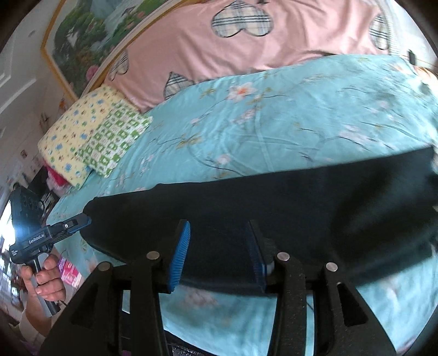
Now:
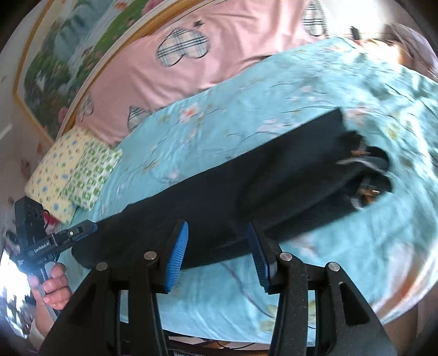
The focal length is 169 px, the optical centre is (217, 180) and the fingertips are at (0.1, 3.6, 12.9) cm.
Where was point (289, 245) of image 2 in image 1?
[379, 285]
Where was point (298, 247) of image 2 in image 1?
[385, 288]
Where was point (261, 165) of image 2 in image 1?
[363, 186]
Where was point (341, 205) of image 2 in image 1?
[423, 249]
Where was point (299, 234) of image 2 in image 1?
[391, 274]
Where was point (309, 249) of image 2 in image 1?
[393, 291]
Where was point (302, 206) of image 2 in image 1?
[408, 247]
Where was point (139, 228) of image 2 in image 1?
[170, 217]
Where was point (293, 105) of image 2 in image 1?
[372, 118]
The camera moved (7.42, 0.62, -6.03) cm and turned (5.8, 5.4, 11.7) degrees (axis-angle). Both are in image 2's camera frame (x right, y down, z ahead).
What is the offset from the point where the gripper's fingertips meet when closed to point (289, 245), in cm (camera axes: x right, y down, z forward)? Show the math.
Same point in image 1: (379, 285)
Lens distortion: too large to triangulate
Depth by eye ~ 12.8 cm
Right of the camera ~ 6.2 cm
Down from the camera ~ 5.6 cm
Offset = (right, down, depth) - fingertips = (6.2, 5.6, 12.8) - (0.1, 3.6, 12.9) = (6.1, 2.0, -0.1) cm
Between the fingers? no
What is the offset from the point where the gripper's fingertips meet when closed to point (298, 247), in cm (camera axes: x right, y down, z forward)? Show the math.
Same point in image 1: (385, 288)
Lens distortion: too large to triangulate
Depth by eye ~ 12.3 cm
Right of the camera ~ 6.9 cm
Down from the camera ~ 5.7 cm
Offset = (right, down, depth) - fingertips = (6.9, 5.7, 12.3) - (0.1, 3.6, 12.9) = (6.8, 2.1, -0.6) cm
Between the fingers? no
